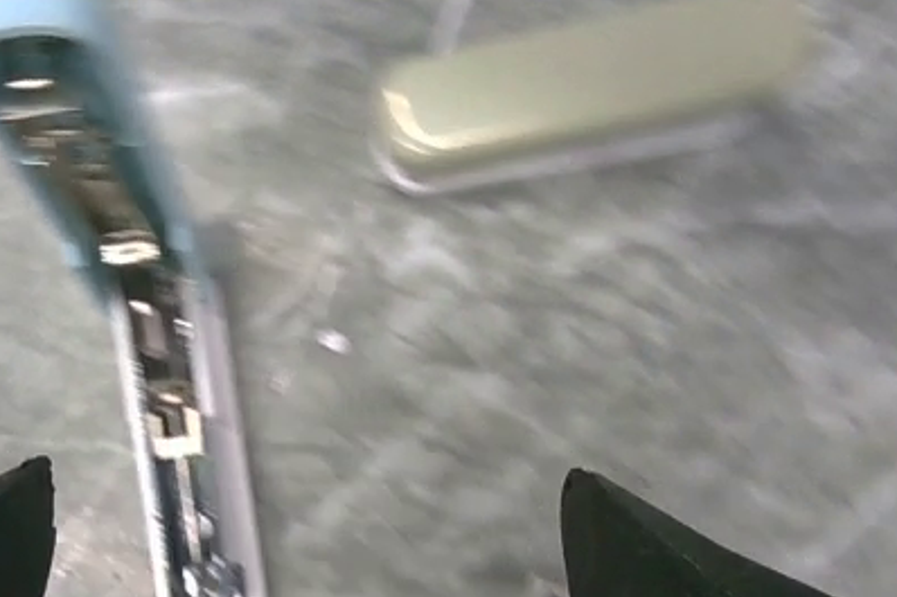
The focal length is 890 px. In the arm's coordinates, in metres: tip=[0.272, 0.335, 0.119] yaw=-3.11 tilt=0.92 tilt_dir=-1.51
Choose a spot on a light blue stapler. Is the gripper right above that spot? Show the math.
Light blue stapler: at (34, 48)
Where the gripper would land: (334, 454)
Offset right in the image ≈ -0.045 m
Offset up in the image ≈ 0.073 m
Image right, in the arm's axes = (cos(yaw), sin(yaw)) = (cos(-3.11), sin(-3.11)) = (-1.000, -0.032)
Image up, in the arm's axes = (-sin(yaw), cos(yaw)) = (0.032, -1.000)
Move = offset right × image right + offset up × image up = -0.045 × (-1.000, -0.032) + 0.073 × (0.032, -1.000) = (0.047, -0.072) m
Target = tip + move = (0.272, 0.335) + (0.047, -0.072) = (0.319, 0.263) m
Length of the move = √(0.047² + (-0.072)²) = 0.086 m
Lined up (within 0.02 m)? 0.086 ≥ 0.02, so no
